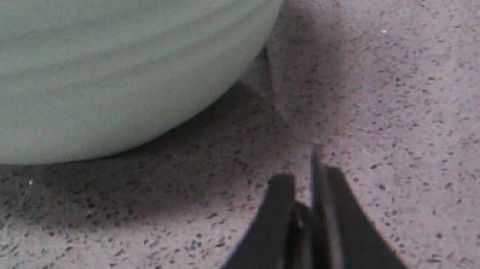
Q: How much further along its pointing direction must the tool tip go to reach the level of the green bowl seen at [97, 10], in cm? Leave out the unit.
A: 5.5
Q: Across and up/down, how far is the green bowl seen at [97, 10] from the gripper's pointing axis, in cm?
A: left 5.7, up 2.6
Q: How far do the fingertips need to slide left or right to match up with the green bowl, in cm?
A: left 5.7
